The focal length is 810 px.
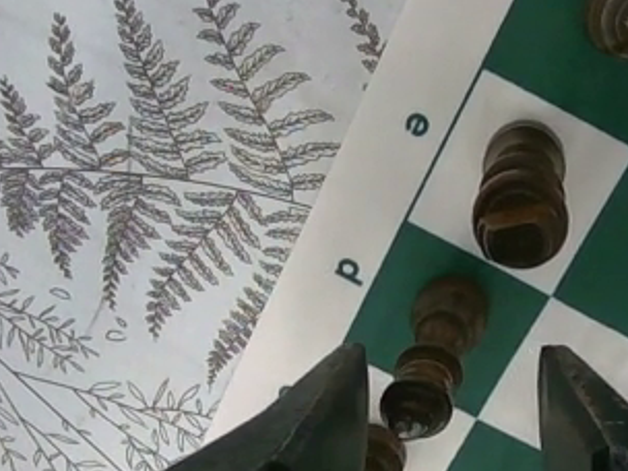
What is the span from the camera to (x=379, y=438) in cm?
19.6

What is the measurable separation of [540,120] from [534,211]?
5.0 cm

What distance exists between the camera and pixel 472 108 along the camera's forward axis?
0.555ft

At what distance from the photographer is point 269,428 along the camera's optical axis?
10.5cm

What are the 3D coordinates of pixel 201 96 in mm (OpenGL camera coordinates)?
(-24, 31, -187)

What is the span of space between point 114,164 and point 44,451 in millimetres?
86

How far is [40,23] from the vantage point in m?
0.192

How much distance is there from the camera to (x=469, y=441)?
0.193 meters

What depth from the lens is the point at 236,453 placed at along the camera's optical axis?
96 mm

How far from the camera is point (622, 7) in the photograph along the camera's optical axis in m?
0.119

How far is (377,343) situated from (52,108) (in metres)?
0.092

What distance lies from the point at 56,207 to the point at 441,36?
0.101 m

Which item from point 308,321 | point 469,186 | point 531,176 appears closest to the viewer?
point 531,176

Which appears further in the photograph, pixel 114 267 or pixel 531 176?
pixel 114 267

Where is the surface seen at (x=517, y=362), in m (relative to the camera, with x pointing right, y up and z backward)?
(0.047, -0.030, -0.183)

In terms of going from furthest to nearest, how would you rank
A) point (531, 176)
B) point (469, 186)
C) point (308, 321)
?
point (308, 321) → point (469, 186) → point (531, 176)

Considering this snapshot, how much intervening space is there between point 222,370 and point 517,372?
0.073m

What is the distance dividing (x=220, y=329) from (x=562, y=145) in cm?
9.4

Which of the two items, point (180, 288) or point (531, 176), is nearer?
point (531, 176)

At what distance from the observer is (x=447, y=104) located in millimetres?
170

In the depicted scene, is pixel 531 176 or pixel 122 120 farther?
pixel 122 120

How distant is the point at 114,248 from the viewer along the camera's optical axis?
20.5 cm

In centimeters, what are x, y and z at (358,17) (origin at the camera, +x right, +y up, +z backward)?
(1.0, 4.5, -17.1)
